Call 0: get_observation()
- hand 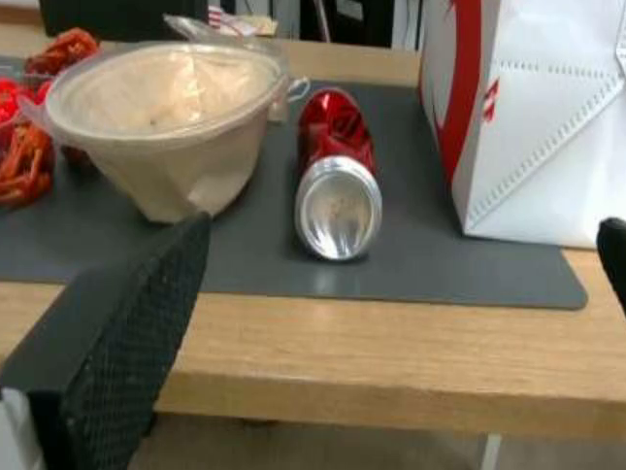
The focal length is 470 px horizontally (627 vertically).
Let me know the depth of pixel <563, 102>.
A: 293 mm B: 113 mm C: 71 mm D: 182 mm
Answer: A
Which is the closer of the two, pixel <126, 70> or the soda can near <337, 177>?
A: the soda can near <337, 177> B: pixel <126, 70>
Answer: A
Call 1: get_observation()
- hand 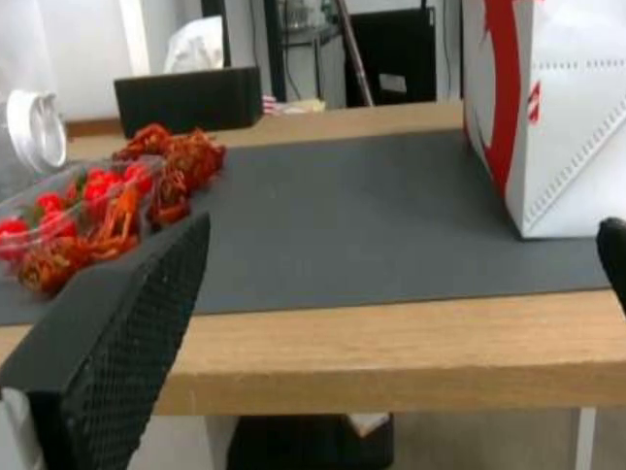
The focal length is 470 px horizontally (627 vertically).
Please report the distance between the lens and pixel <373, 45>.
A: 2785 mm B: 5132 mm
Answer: A
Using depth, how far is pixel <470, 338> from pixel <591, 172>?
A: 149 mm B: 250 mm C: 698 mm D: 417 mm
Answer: A
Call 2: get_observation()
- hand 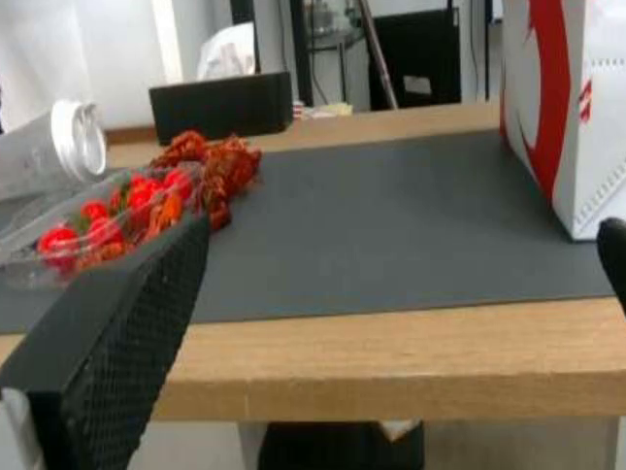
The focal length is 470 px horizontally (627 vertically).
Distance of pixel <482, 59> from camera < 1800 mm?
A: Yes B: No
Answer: B
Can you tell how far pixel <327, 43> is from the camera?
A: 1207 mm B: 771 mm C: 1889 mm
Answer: C
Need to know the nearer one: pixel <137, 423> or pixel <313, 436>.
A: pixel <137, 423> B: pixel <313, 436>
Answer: A
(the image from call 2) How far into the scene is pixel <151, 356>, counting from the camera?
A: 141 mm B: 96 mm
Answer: B
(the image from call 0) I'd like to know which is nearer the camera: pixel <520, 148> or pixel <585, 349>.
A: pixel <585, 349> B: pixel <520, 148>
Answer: A
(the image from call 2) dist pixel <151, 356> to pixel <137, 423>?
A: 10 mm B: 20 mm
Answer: A
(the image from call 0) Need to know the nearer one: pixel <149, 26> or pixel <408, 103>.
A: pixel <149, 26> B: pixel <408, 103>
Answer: B
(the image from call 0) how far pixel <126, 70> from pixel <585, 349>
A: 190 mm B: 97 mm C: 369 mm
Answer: C
